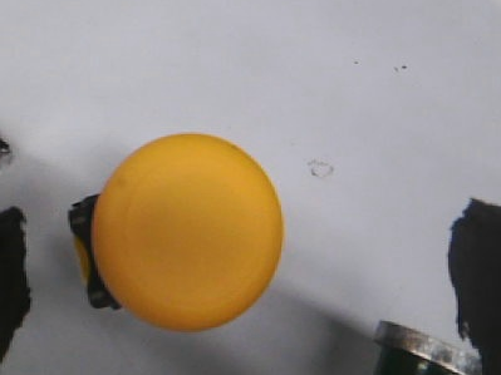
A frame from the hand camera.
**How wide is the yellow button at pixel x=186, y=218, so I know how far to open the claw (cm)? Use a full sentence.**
The span of the yellow button at pixel x=186, y=218 from edge to edge is 3.8 centimetres.

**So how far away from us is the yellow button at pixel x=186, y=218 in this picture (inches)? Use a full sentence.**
The yellow button at pixel x=186, y=218 is at a depth of 4.8 inches.

